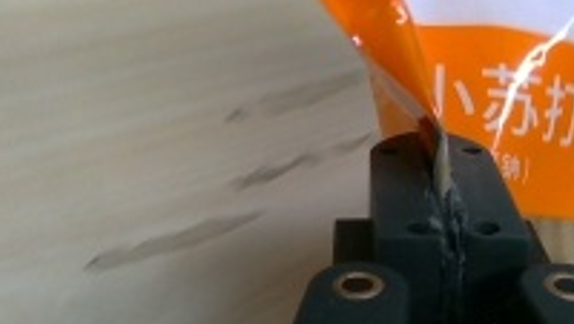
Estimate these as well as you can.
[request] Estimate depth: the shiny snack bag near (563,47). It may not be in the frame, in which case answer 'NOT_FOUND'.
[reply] 13.9 cm
